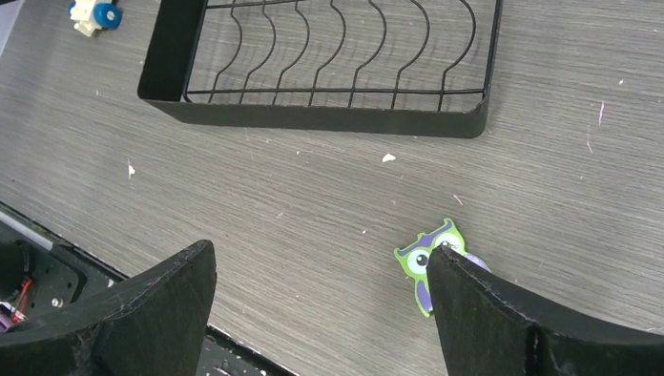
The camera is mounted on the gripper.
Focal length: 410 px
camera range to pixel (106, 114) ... 472 millimeters
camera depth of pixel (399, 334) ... 305 millimeters
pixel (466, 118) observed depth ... 267 millimeters
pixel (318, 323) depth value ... 329 millimeters
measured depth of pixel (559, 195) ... 287 millimeters
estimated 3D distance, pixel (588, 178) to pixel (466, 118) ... 99 millimeters
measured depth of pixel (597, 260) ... 270 millimeters
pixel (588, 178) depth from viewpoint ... 283 millimeters
